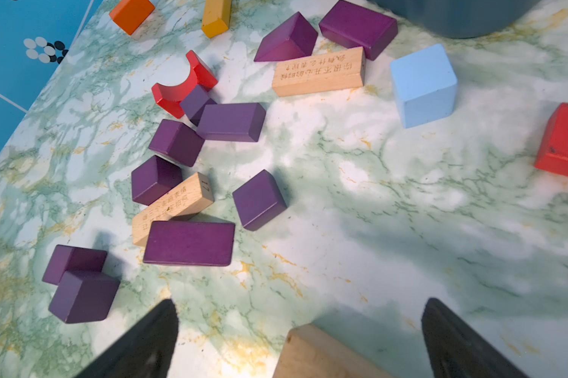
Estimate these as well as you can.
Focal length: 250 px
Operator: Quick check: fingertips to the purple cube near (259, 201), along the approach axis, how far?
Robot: roughly 0.087 m
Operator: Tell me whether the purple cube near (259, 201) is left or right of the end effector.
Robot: left
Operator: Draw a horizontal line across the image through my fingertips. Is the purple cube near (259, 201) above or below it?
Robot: above
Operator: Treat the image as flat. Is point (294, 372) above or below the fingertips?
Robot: below
